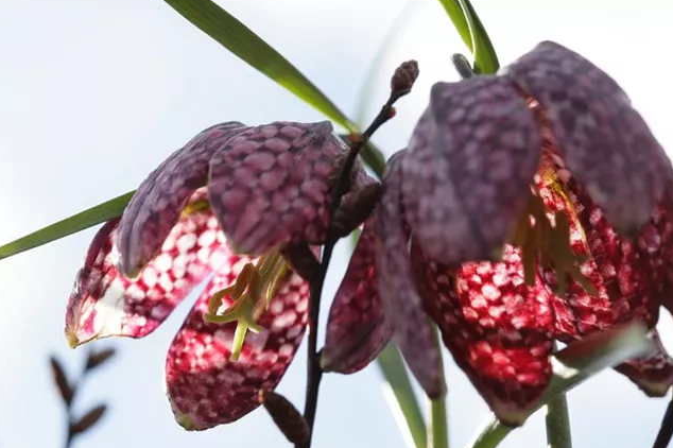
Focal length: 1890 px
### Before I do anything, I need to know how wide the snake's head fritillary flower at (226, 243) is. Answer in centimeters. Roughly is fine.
3

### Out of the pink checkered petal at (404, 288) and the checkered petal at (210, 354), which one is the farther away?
checkered petal

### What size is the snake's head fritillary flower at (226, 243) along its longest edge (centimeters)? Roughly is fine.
4

